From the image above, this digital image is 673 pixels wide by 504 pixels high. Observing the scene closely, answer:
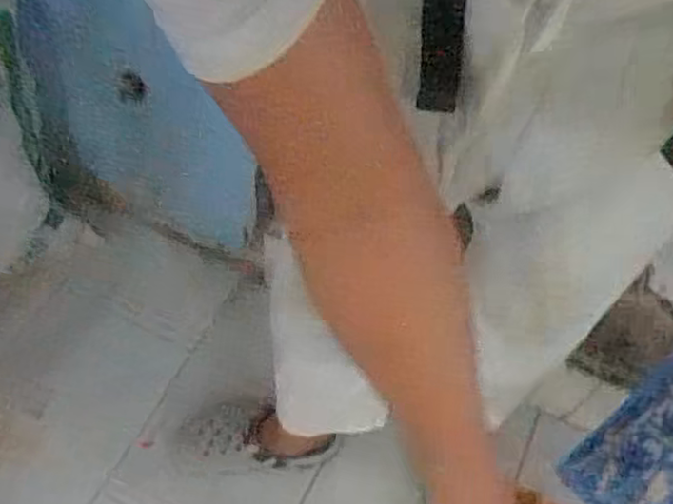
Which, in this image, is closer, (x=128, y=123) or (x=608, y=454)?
(x=608, y=454)

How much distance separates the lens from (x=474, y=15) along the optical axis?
490 mm

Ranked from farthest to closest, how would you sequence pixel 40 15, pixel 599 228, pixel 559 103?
pixel 40 15
pixel 599 228
pixel 559 103

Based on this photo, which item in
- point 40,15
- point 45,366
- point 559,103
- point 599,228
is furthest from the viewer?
point 45,366

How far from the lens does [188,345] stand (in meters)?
1.156

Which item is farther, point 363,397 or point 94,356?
point 94,356

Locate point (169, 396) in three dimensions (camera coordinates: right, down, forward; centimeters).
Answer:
(-28.7, 24.8, 111.1)

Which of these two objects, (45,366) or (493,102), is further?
(45,366)

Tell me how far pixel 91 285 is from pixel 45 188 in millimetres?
203

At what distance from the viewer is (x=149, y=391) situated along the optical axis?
1168 mm

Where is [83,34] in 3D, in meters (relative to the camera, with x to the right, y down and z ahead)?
(-0.395, -0.335, 1.033)

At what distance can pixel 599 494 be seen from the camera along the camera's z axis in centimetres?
81.7

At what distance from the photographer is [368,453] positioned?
110.8cm

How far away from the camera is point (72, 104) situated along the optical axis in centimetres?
106.6

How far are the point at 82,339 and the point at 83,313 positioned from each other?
5.0cm

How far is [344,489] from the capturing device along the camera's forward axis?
3.530 ft

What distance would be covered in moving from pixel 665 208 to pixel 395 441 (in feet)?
2.119

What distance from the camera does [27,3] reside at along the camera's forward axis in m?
0.941

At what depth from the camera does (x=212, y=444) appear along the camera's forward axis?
105.6 centimetres

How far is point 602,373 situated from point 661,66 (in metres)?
0.683

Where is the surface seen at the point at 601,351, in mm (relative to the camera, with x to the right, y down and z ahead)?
(398, 156, 1079)

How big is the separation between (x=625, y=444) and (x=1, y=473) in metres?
0.932

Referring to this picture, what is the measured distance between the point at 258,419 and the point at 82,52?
63.7cm
